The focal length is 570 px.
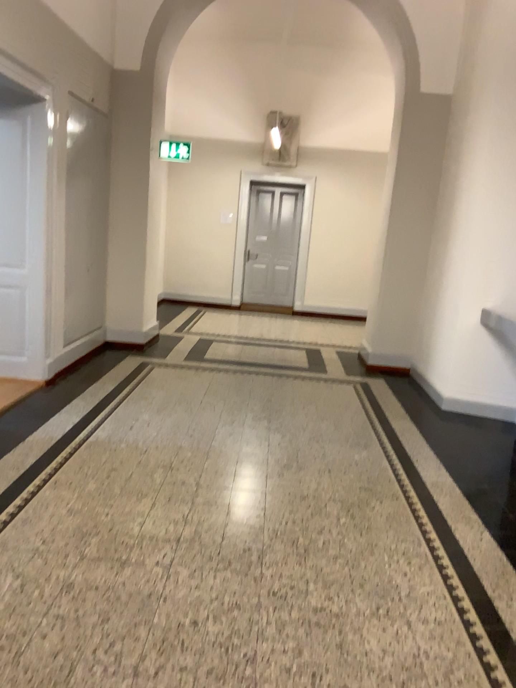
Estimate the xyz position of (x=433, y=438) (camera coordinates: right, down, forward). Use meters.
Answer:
(1.35, 0.75, 4.48)

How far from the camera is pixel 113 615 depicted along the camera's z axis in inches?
86.2

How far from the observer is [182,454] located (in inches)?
148

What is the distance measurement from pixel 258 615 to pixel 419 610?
680 mm

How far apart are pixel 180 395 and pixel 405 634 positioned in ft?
10.1

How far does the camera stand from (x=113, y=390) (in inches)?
194

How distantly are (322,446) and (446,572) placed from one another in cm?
153

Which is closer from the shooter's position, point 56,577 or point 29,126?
point 56,577

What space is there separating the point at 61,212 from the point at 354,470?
3.19 meters

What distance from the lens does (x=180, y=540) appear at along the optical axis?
2744 mm

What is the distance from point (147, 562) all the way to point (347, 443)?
2.03 metres

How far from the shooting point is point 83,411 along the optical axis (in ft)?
14.3

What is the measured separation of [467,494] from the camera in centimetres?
349

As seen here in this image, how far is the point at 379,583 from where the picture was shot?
2547 millimetres

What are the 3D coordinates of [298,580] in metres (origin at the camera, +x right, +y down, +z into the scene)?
(0.17, 1.05, 2.52)

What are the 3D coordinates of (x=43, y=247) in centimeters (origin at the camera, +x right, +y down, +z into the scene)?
(-177, -77, 470)

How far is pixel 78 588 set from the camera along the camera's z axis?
2.33 metres

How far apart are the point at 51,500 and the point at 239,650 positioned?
55.8 inches

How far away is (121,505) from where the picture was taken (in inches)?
119
